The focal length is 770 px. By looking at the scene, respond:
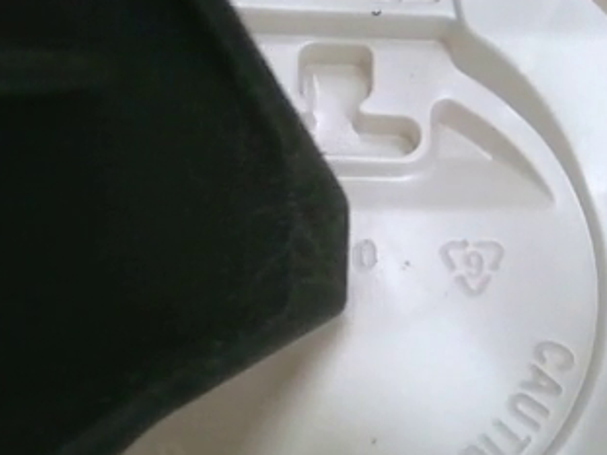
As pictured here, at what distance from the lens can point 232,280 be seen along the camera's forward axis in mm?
58

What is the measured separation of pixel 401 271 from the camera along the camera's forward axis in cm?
8.0

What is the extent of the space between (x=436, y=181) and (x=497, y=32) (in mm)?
19

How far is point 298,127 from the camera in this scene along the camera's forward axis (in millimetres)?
61

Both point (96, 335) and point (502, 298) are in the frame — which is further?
point (502, 298)

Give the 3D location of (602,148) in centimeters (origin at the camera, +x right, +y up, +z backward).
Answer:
(3.3, 0.9, -8.2)

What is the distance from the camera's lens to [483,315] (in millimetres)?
78

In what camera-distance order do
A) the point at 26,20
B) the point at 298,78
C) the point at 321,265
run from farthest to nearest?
the point at 298,78 → the point at 321,265 → the point at 26,20

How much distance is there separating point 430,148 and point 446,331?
0.021 m

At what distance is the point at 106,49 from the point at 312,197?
0.024 m

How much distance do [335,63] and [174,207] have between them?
0.147 ft

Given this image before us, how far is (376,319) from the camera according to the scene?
79 mm

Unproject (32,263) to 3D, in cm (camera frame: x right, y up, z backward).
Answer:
(-1.5, -0.2, -4.4)

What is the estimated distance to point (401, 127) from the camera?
0.087 meters

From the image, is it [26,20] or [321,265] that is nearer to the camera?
[26,20]

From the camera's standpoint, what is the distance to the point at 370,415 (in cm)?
7.5

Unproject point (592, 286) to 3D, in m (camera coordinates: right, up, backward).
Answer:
(0.031, -0.006, -0.078)

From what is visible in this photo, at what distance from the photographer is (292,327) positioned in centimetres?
6.5

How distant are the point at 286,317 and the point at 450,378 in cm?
2.2

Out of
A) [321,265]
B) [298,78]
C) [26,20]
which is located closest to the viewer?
[26,20]

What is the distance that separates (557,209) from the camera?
82 mm

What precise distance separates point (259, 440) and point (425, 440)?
0.054 ft
